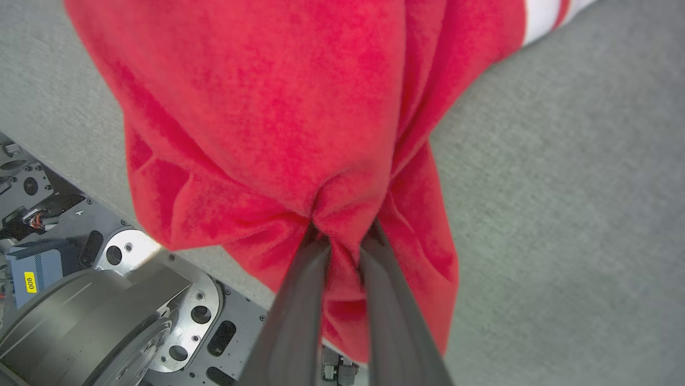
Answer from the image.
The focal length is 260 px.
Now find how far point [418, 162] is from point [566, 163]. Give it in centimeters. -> approx. 5.2 centimeters
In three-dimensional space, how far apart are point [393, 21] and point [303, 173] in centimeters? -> approx. 5.2 centimeters
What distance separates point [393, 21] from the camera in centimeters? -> approx. 7.2 centimeters
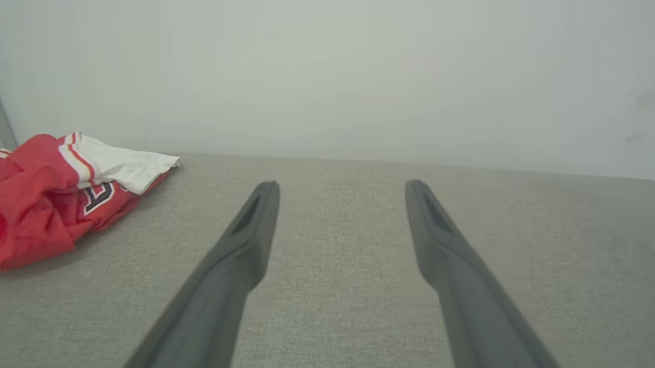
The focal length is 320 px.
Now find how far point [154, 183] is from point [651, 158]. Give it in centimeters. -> approx. 105.5 centimeters
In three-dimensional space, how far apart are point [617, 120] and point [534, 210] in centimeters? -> approx. 51.8 centimeters
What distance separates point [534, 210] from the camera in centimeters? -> approx. 38.0 centimeters
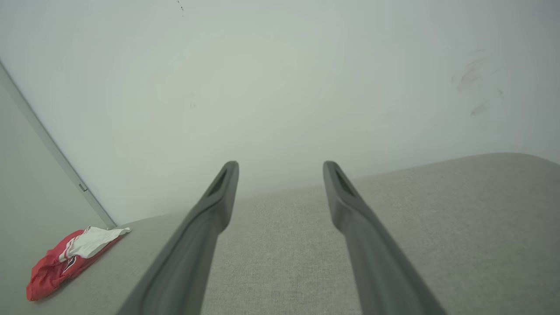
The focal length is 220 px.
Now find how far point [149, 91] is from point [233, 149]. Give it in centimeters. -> approx. 31.6 centimeters
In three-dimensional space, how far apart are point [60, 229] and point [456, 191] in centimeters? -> approx. 120.9 centimeters
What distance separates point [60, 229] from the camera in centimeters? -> approx. 76.1 centimeters
